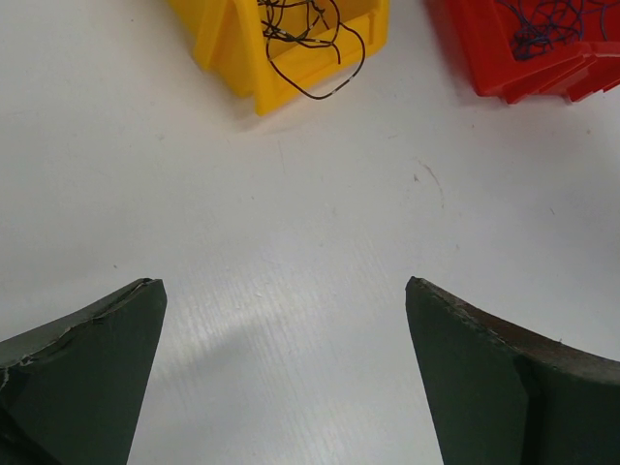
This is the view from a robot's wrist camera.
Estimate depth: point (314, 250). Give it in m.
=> It's roughly 0.266 m from the lens.
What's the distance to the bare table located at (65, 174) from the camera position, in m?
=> About 0.220 m from the camera.
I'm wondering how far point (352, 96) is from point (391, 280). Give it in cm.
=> Close to 13.6 cm.
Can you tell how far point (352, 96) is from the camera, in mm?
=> Its depth is about 311 mm.
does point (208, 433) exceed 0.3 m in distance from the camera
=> nope
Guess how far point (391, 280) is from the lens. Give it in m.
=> It's 0.283 m away.
